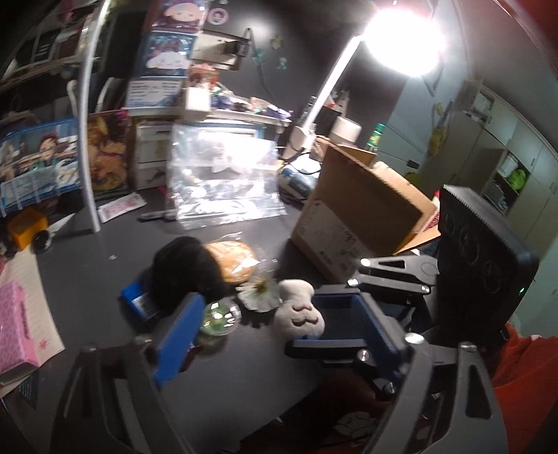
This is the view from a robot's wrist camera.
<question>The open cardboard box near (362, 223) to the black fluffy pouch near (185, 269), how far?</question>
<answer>217 millimetres</answer>
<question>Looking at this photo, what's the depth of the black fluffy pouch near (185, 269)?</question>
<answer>192 millimetres</answer>
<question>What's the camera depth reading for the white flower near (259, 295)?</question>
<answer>244 millimetres</answer>
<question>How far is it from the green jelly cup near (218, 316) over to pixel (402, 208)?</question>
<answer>233 millimetres</answer>
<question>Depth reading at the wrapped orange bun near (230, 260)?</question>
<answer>270 millimetres</answer>
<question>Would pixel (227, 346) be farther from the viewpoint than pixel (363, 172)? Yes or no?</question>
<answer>no</answer>
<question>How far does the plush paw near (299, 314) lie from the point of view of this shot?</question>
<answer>129 millimetres</answer>
